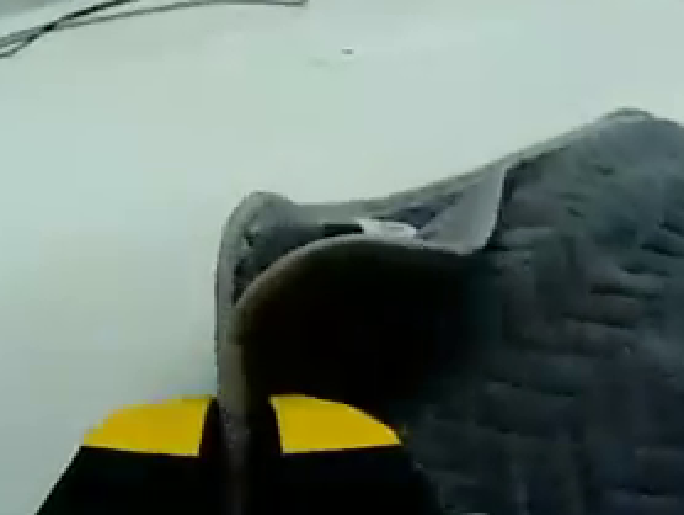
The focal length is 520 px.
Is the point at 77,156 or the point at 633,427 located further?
the point at 77,156

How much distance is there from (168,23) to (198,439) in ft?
1.812

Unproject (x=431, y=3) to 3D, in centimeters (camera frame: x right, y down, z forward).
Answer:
(12.4, -30.8, 59.6)

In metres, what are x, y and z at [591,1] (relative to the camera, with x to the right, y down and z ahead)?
(0.405, -0.362, 0.671)

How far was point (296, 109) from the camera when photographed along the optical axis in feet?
1.062

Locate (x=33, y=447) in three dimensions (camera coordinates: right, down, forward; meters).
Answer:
(-0.086, 0.061, 0.129)

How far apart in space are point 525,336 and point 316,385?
7.0cm

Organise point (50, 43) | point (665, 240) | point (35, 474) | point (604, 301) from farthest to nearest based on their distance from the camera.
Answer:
point (50, 43)
point (665, 240)
point (604, 301)
point (35, 474)

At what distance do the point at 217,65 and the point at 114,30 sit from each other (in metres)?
0.221

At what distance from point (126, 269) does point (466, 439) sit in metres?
0.141

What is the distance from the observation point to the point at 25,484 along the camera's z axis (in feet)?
0.389

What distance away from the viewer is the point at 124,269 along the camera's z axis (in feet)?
0.644

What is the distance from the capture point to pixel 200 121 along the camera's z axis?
1.009 ft

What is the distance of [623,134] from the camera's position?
26.2cm

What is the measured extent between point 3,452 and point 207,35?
451 millimetres

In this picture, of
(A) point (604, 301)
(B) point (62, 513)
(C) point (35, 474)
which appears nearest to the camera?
(B) point (62, 513)

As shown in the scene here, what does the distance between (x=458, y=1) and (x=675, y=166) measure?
1.539 feet

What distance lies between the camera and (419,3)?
1.933 feet

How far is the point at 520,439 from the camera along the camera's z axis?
136mm

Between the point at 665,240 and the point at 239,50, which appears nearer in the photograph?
the point at 665,240

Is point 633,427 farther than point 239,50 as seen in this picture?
No

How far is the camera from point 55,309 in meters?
0.175

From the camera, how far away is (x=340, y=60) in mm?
404
